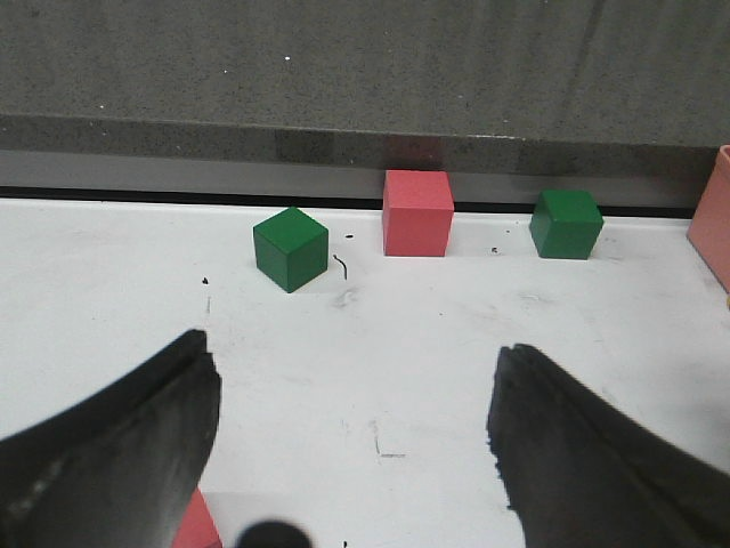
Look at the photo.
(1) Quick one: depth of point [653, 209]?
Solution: 59.7 cm
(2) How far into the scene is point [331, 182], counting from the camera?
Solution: 56.6 cm
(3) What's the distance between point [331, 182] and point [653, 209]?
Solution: 34.2 cm
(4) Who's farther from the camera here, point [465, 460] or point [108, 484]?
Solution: Point [465, 460]
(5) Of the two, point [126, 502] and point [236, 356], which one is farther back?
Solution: Point [236, 356]
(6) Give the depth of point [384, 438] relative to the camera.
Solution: 39.5 cm
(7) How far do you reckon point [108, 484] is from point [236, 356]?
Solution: 37.5 cm
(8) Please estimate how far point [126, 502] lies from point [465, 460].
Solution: 34.3 cm
